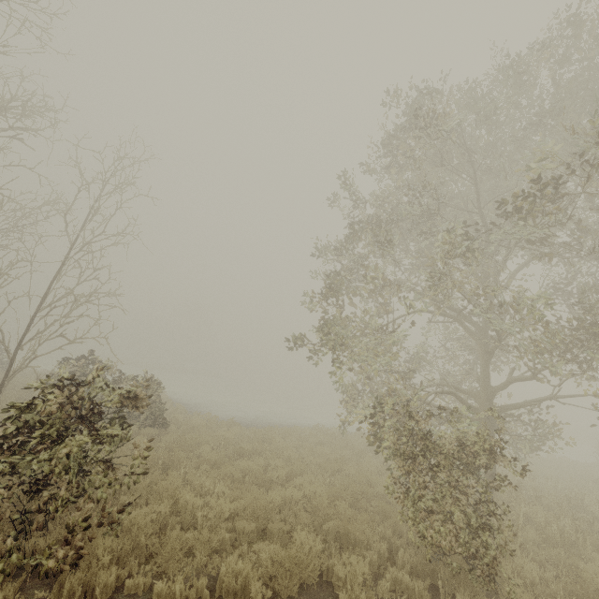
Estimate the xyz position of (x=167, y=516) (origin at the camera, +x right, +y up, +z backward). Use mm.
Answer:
(-2669, -4366, -6035)

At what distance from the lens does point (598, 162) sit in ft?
17.1

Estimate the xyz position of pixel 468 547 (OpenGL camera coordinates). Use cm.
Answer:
(283, -417, -502)

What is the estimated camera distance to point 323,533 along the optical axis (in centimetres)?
636

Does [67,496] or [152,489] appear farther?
[152,489]

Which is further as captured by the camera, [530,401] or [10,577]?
[530,401]

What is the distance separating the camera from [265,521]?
250 inches

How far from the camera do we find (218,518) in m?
6.18

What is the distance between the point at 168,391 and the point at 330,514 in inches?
995

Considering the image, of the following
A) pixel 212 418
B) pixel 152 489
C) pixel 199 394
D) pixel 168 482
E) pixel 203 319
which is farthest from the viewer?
pixel 203 319

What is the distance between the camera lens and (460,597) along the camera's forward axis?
4.86m

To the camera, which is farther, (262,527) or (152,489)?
(152,489)

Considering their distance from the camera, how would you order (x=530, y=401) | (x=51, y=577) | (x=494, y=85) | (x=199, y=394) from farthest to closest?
(x=199, y=394) → (x=494, y=85) → (x=530, y=401) → (x=51, y=577)

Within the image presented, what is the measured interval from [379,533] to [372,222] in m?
8.81

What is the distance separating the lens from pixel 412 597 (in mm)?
5039

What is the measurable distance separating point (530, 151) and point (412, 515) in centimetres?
1174

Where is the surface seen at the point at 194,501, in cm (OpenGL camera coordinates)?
(-217, -415, -617)

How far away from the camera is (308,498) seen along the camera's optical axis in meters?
7.62

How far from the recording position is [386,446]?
7910mm
